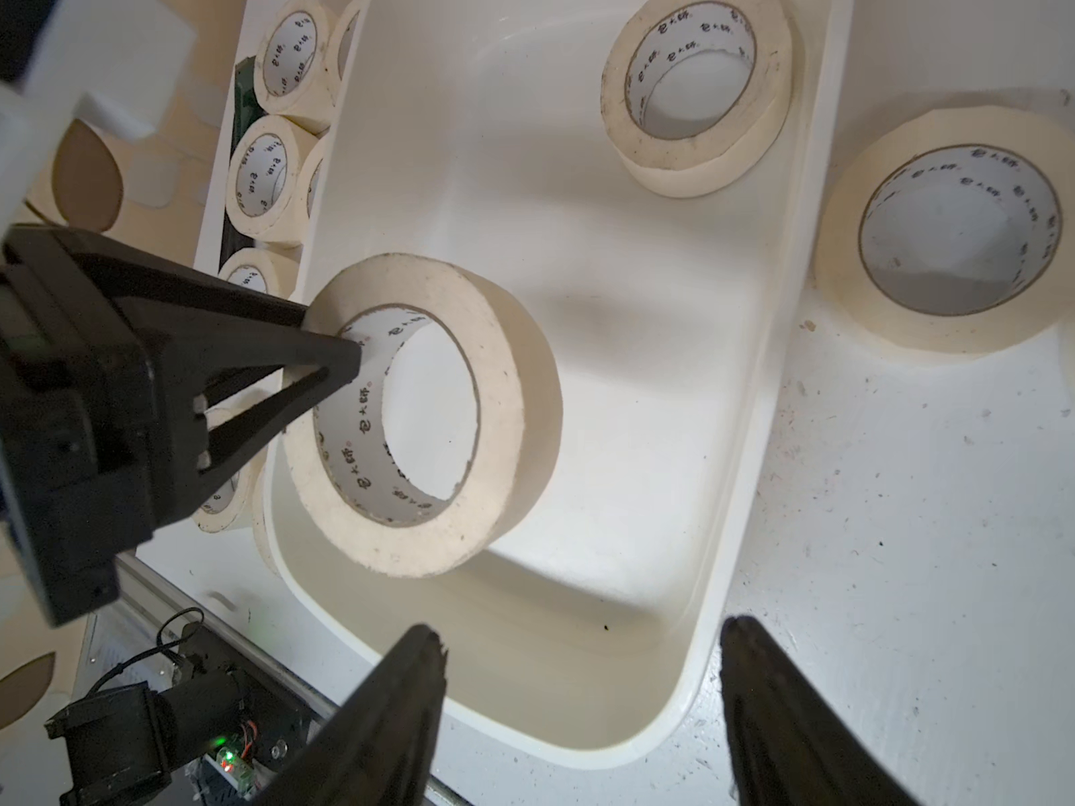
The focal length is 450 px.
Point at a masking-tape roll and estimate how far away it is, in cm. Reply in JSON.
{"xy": [409, 532], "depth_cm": 18.1}
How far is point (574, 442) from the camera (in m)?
0.327
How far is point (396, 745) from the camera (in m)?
0.076
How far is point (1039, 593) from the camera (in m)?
0.225
